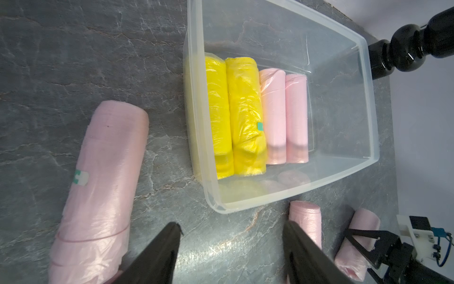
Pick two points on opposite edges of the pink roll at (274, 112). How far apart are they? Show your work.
Actual span ≈ 12.7 cm
Edge pixels: (271, 68), (279, 163)
Span in the image = √((279 − 271)² + (163 − 68)²) = 95 px
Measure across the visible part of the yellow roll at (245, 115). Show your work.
Actual span ≈ 4.1 cm
Edge pixels: (230, 117), (262, 114)
Span in the image = √((262 − 230)² + (117 − 114)²) = 32 px
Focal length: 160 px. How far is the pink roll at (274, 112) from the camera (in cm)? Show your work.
Depth = focal length × actual span / span in the image = 160 × 12.7 / 95 = 21.4 cm
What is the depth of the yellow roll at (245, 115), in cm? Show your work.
Depth = focal length × actual span / span in the image = 160 × 4.1 / 32 = 20.5 cm
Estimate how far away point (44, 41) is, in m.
0.15
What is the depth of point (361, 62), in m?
0.27
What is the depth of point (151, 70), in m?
0.20
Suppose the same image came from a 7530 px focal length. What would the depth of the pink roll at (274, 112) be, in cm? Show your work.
Depth = focal length × actual span / span in the image = 7530 × 12.7 / 95 = 1006.6 cm
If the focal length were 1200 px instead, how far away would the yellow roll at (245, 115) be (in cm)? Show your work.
Depth = focal length × actual span / span in the image = 1200 × 4.1 / 32 = 153.8 cm
